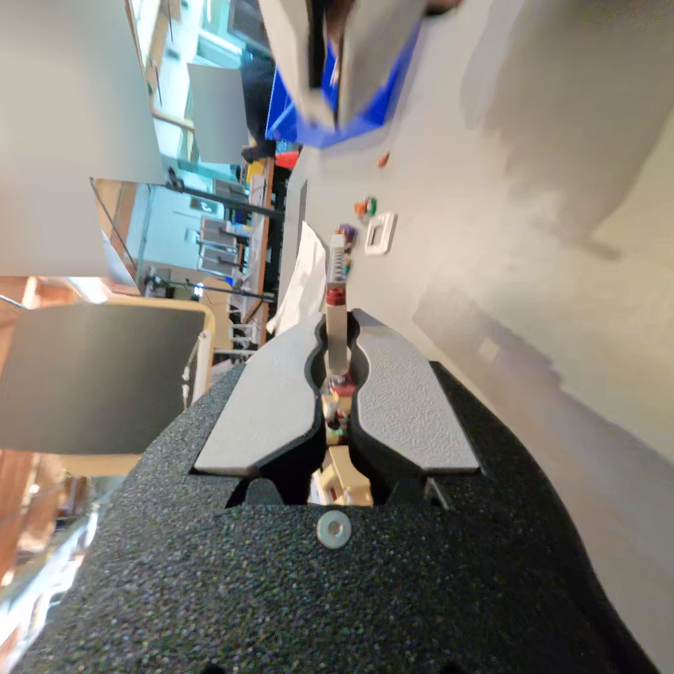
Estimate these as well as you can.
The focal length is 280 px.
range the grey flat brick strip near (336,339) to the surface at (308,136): 18.8 inches
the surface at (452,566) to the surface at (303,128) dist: 20.3 inches
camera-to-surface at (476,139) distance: 7.9 inches
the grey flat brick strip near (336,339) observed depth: 4.5 inches
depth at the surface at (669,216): 4.3 inches
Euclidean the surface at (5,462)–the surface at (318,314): 241.5 inches
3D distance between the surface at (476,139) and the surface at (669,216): 5.3 inches
